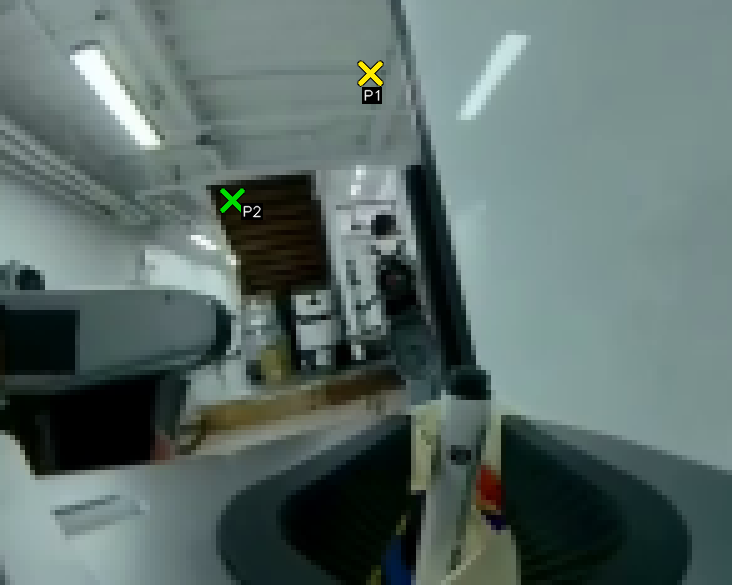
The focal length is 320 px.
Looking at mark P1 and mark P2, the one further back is mark P2.
